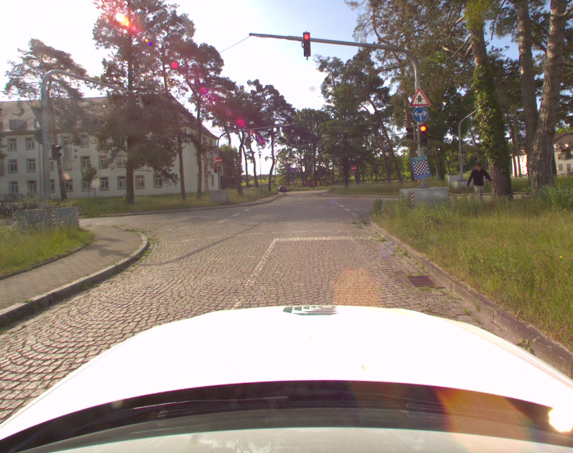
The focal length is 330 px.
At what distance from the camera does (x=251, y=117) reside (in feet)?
109

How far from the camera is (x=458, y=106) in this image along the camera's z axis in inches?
1495

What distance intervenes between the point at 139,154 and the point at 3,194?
46.5 metres

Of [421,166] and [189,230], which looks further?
[421,166]

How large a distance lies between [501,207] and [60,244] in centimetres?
1290

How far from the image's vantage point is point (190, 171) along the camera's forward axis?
2103 inches

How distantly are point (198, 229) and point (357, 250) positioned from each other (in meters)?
7.84

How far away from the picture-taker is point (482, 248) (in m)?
5.00

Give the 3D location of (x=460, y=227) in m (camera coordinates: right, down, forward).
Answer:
(4.01, 0.03, 7.41)

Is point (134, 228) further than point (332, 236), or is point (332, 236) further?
point (134, 228)

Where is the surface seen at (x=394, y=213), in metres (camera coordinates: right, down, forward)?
(3.43, -0.41, 10.20)

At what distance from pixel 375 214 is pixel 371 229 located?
2226mm

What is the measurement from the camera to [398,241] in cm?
793

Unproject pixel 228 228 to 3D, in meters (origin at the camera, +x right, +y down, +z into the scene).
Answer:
(-2.16, 0.05, 12.67)

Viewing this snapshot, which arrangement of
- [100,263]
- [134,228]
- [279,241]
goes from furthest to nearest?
1. [134,228]
2. [279,241]
3. [100,263]

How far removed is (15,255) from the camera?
756 cm

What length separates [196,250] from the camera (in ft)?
28.5

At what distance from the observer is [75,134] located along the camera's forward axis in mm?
44022

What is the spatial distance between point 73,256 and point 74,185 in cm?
5506

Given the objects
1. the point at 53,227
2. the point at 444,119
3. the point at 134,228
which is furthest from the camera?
the point at 444,119

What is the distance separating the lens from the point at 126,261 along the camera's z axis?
7726 mm

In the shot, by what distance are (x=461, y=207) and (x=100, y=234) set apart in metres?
12.7
